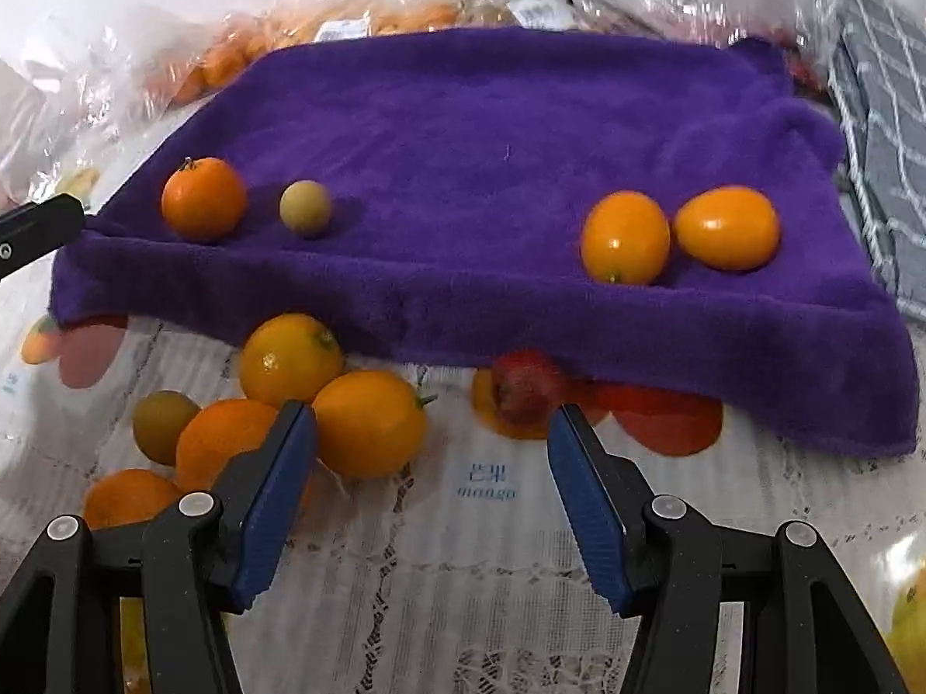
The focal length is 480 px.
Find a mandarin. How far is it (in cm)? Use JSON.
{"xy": [204, 197], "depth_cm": 20.0}
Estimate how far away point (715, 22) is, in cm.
24.9
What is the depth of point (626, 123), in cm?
23.4
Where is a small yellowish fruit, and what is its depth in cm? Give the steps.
Position in the image: (305, 208)
Edge pixels: (305, 181), (305, 237)
Apparent size = 237 - 181 = 56 px
True size ≈ 2.4 cm
Depth = focal length × true size / apparent size = 480 × 2.4 / 56 = 20.6 cm
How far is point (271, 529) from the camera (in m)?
0.08
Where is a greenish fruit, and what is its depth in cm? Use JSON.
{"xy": [166, 425], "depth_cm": 13.5}
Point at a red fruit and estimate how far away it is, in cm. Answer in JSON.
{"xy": [523, 383], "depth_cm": 13.1}
